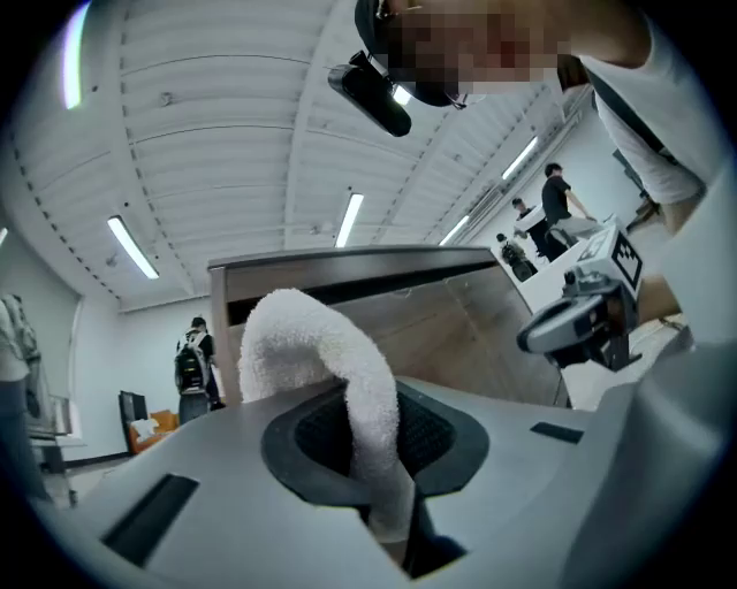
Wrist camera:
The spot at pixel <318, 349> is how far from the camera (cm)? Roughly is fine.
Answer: 8
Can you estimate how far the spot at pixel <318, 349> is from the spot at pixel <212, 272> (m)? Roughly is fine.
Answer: 0.20
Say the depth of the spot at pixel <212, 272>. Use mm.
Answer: 171
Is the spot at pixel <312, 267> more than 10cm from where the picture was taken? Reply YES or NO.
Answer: YES
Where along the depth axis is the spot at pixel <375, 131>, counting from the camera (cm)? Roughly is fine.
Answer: 179
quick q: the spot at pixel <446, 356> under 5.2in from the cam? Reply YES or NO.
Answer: NO
